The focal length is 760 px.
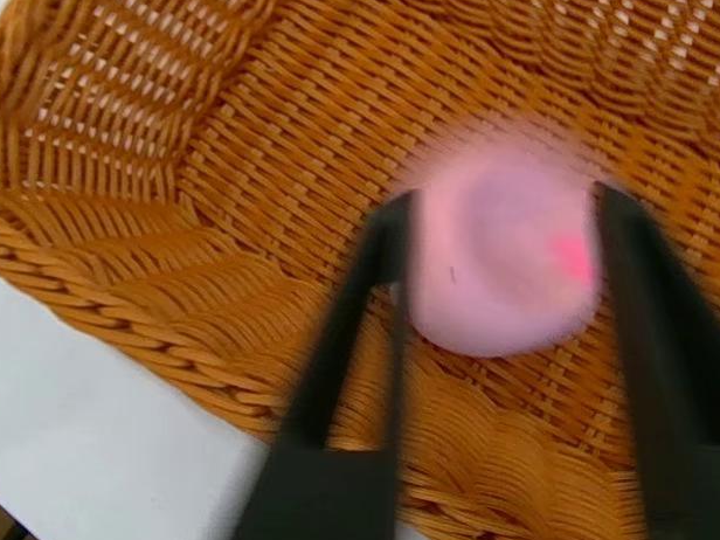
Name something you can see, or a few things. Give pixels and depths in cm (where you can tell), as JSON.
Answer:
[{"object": "peach", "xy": [502, 249]}, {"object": "basket", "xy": [70, 52], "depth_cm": 25.9}]

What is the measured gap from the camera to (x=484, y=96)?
30.5 centimetres

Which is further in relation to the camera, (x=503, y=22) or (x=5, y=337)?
(x=5, y=337)

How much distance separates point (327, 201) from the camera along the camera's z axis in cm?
30.6

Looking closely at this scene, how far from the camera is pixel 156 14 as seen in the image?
0.282 metres

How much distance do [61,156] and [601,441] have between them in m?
0.212

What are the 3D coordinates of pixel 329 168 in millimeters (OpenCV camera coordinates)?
(-12, -41, 310)

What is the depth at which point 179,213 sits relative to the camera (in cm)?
31.1

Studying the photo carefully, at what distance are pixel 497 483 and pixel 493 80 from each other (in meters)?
0.170

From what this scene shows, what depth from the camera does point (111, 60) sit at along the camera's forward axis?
10.76 inches

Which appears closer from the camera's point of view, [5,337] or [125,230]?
[125,230]

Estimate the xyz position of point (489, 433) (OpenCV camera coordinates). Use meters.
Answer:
(0.042, 0.052, 0.241)

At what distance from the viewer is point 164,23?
28.7cm

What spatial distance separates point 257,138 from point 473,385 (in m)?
0.135

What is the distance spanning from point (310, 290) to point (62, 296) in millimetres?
99

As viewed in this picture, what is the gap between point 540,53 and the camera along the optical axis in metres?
0.292

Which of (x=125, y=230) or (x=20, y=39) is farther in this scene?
(x=125, y=230)

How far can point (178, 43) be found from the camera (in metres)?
0.295
